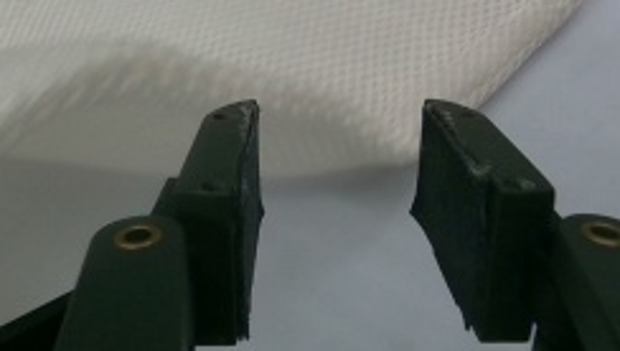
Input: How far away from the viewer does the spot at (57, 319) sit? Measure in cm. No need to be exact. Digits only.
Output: 7
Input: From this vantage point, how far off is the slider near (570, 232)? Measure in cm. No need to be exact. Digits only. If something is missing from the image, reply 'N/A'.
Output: N/A
